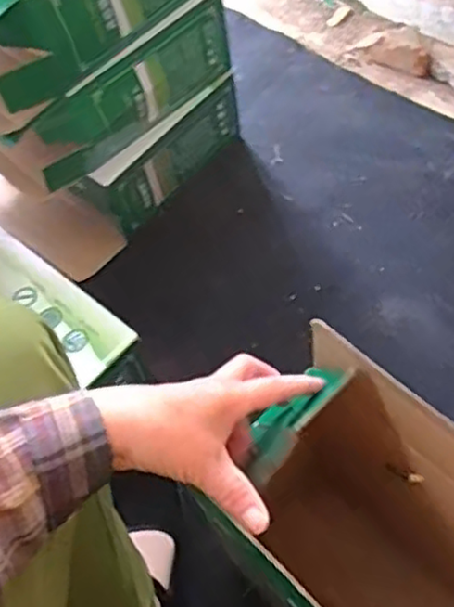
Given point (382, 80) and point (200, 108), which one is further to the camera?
point (382, 80)

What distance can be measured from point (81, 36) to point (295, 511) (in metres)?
0.591

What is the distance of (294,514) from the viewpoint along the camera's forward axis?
73.9cm

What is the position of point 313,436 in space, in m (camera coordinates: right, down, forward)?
(0.093, 0.141, 0.733)

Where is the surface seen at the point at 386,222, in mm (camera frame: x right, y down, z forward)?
(235, -119, 975)

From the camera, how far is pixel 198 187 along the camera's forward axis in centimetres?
103.7

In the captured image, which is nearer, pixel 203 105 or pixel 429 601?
pixel 429 601

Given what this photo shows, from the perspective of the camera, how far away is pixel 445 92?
1.132 metres

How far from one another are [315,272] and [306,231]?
3.17 inches

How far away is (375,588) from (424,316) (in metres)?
0.348

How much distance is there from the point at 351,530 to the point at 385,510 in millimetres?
42

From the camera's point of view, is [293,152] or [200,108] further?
[293,152]

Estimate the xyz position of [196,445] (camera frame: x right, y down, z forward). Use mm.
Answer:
(-18, 84, 416)

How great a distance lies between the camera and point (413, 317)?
0.901 m

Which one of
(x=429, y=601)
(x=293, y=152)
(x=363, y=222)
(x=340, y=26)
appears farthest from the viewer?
(x=340, y=26)

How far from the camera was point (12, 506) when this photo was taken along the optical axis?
1.243 ft

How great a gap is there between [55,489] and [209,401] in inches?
4.03

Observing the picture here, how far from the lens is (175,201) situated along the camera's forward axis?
1019 millimetres

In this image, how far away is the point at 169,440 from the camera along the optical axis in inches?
16.26

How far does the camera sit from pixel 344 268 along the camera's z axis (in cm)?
94.7

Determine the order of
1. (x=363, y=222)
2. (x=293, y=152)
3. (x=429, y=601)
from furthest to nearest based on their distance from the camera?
(x=293, y=152) → (x=363, y=222) → (x=429, y=601)

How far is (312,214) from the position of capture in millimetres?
1013

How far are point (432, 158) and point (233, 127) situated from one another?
324 millimetres
